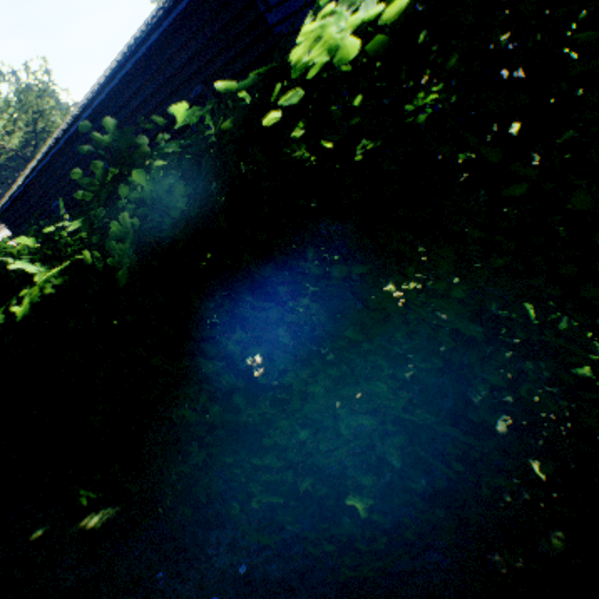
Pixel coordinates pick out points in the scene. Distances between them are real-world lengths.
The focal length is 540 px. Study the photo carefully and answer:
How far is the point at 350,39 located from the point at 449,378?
2963mm

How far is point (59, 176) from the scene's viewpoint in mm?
15653

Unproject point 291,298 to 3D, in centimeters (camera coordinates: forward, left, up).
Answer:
(235, 4, 1)

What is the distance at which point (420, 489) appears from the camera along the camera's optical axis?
2.67 m

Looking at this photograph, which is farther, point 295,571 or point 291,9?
point 291,9

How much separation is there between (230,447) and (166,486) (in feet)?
4.15

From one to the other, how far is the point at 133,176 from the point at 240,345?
100cm

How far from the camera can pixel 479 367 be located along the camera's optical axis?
2263mm

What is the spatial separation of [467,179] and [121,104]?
36.8ft

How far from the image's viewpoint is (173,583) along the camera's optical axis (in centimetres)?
456

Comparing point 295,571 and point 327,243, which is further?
point 295,571

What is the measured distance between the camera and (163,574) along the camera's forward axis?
4.71 metres

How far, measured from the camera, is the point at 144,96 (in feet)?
34.3

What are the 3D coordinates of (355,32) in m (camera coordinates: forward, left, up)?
(1.55, -0.16, 0.79)

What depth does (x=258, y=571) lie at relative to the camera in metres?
4.22

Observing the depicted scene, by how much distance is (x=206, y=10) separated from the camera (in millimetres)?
8101

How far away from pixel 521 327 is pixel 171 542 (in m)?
4.16

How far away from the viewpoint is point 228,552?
14.9ft

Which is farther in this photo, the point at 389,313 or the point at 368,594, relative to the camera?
the point at 368,594

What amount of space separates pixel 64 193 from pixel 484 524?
16629mm

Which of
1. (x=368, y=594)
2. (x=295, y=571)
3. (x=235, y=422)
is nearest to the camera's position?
(x=235, y=422)

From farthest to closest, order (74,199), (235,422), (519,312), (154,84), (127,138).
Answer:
1. (74,199)
2. (154,84)
3. (235,422)
4. (127,138)
5. (519,312)

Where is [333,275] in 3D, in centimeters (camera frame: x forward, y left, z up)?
(190, -11, 9)
